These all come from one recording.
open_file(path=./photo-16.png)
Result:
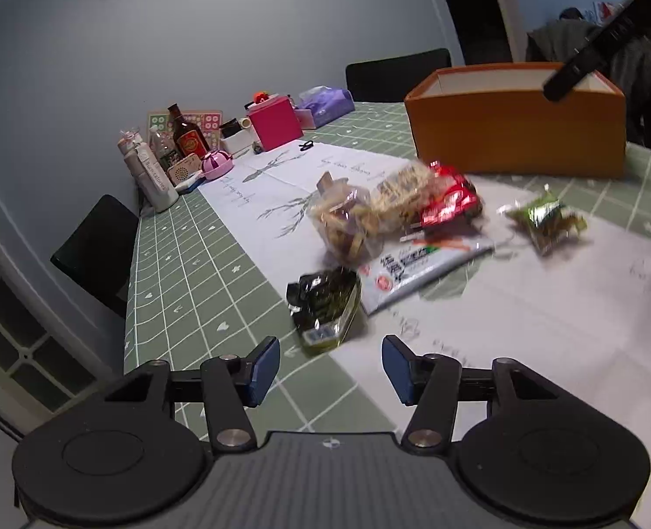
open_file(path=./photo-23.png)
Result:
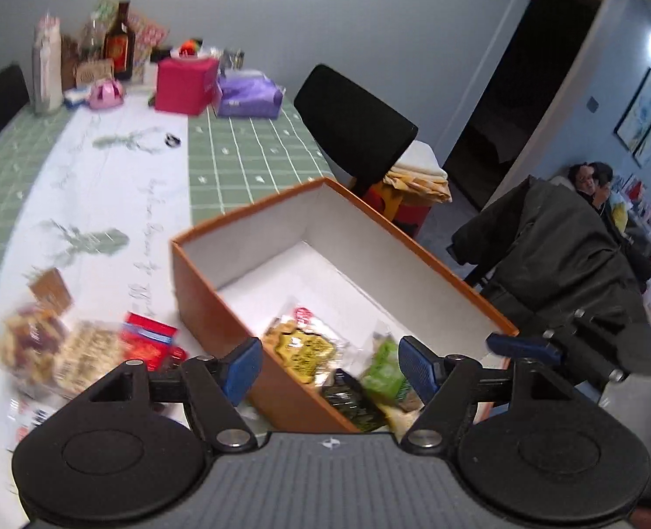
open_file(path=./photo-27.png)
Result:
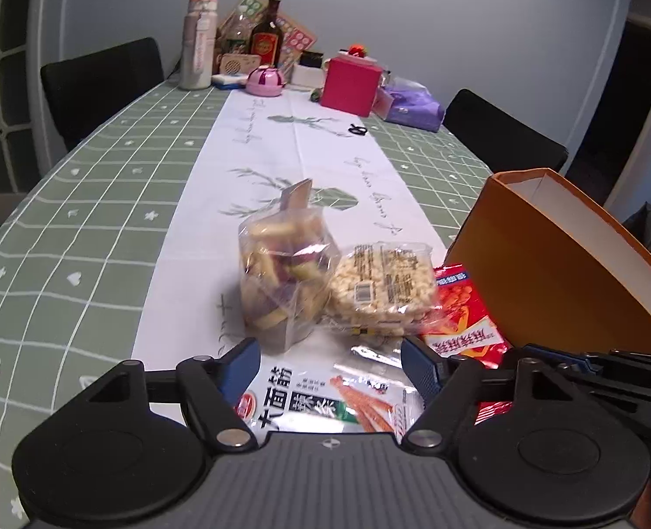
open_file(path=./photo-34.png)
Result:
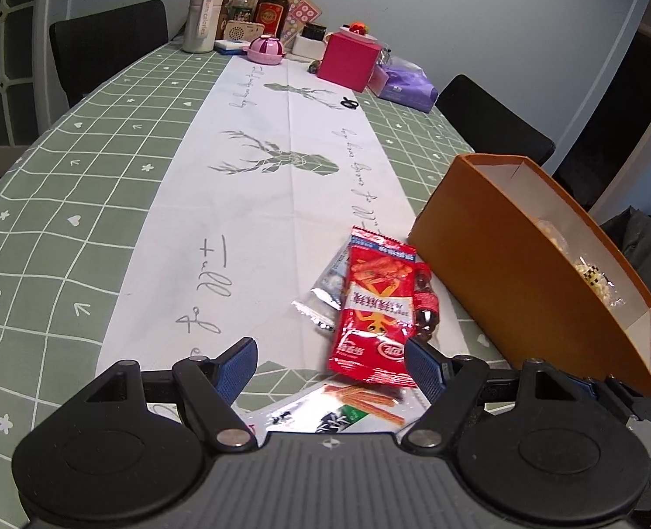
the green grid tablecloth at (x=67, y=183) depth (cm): 25.8
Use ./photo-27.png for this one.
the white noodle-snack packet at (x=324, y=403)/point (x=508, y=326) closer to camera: white noodle-snack packet at (x=324, y=403)
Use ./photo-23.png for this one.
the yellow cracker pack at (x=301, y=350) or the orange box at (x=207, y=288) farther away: yellow cracker pack
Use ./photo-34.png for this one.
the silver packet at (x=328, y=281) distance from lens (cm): 27.5
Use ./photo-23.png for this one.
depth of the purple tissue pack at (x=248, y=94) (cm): 65.9
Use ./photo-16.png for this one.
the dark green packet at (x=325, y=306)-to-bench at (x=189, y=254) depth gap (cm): 24.8
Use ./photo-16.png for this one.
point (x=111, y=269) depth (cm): 65.2
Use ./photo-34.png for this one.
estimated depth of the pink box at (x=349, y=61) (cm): 64.7
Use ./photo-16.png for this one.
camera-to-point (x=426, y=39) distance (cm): 124.2
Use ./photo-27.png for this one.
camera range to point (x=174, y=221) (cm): 29.6
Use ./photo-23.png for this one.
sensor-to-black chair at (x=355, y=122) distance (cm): 71.7
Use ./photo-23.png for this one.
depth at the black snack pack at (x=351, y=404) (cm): 29.2
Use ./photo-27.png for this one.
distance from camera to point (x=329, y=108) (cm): 68.9
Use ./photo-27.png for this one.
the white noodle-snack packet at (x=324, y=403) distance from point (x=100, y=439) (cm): 15.0
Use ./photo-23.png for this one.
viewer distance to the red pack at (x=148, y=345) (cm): 27.0
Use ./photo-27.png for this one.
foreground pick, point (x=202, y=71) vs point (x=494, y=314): point (x=494, y=314)
